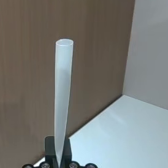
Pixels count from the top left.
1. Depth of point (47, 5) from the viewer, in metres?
0.364
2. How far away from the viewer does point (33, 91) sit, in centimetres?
40.8
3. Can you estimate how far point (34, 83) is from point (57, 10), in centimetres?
12.4
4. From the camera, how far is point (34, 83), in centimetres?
40.3
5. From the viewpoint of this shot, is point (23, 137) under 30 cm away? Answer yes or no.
No.
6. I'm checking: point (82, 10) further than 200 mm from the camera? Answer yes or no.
Yes.
